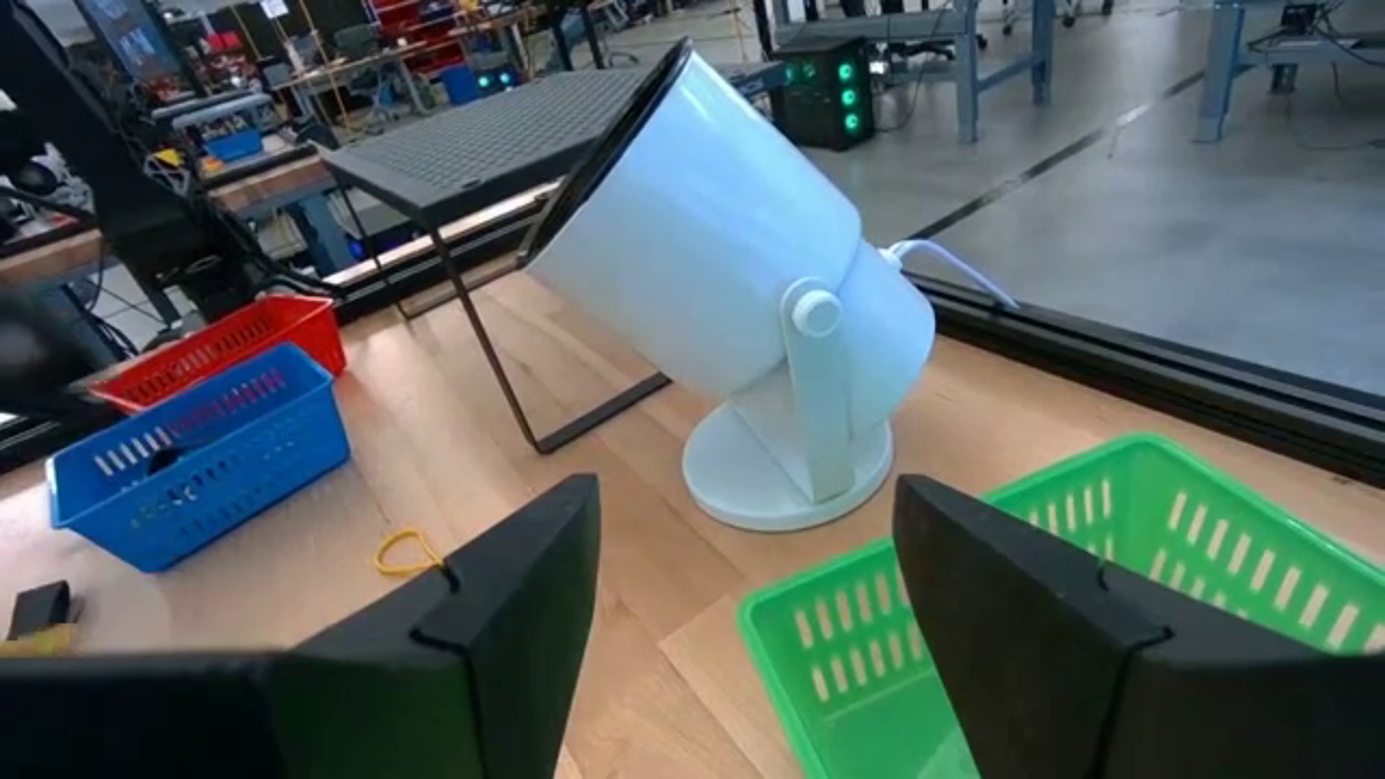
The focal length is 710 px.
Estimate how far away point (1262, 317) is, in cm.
157.8
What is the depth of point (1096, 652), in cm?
6.3
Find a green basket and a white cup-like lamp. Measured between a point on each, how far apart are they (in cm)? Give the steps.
Green basket: at (1156, 511), depth ≈ 23.1 cm
White cup-like lamp: at (695, 239), depth ≈ 23.5 cm
Gap in the image plane ≈ 17.8 cm
Depth gap = 23.5 - 23.1 = 0.4 cm
Distance = √(gap in the image plane² + depth gap²) = √(17.8² + 0.4²) = 17.8 cm
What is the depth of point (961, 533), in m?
0.09
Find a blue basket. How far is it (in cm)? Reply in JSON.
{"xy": [252, 431], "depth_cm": 40.4}
